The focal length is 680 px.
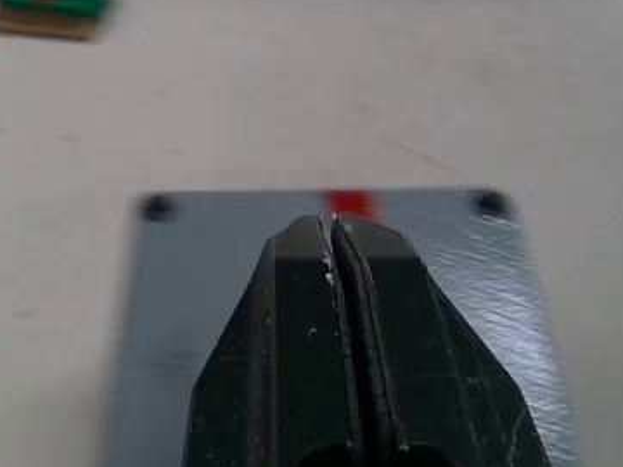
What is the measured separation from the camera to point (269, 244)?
0.083 m

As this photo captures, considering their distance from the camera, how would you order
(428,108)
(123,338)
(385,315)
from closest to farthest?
(385,315) < (123,338) < (428,108)

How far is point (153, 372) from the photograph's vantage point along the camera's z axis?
0.381ft

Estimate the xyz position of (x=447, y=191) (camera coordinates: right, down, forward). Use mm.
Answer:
(27, -9, 139)

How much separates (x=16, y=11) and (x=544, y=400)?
0.710 feet

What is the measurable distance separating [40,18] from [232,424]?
0.218 metres

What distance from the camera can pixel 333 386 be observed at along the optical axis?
64 millimetres

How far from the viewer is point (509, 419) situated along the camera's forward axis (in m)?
0.064

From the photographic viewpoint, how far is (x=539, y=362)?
12.0cm

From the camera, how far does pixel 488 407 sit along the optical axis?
0.065 metres

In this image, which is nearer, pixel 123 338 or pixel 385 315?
pixel 385 315

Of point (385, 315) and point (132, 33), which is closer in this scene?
point (385, 315)

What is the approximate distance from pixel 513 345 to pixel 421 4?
170mm

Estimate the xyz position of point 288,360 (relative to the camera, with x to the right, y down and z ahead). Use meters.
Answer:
(-0.002, 0.012, 0.065)

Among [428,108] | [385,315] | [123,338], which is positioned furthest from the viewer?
[428,108]

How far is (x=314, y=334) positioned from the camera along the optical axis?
0.068 m

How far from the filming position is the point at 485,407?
64 millimetres

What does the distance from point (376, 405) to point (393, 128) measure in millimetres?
164

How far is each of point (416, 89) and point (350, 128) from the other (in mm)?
30

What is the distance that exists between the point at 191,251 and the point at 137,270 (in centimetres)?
1.1

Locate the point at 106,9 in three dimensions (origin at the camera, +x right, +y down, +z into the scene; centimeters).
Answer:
(-7.6, -8.3, 24.1)

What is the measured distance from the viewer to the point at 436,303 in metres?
0.072
